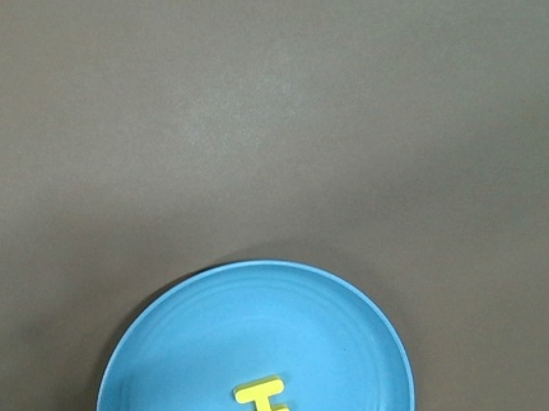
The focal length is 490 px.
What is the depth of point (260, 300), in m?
0.308
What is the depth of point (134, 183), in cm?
30.0
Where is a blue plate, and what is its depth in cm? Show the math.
Location: (243, 322)
Endpoints: (98, 406), (413, 406)
Apparent size = 413 - 98 = 315 px
Physical size: about 19.6 cm
Distance from the camera = focal length * physical size / apparent size = 490 * 19.6 / 315 = 30.5 cm
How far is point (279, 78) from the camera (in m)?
0.302
